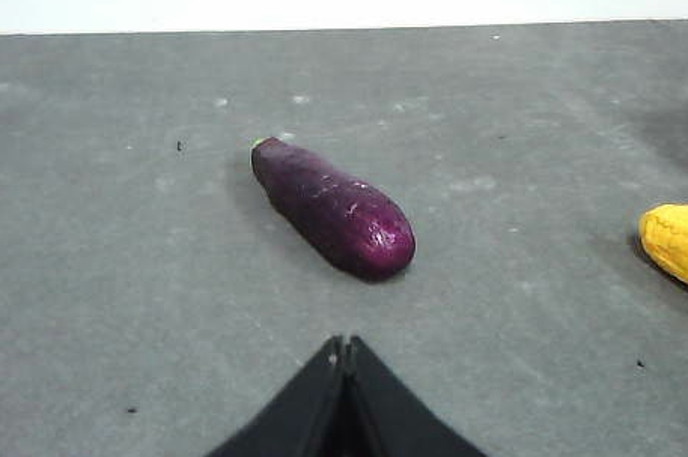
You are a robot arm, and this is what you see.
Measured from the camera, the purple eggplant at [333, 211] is 0.347 meters away.
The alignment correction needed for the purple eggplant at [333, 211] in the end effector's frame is 0.005 meters left and 0.045 meters down.
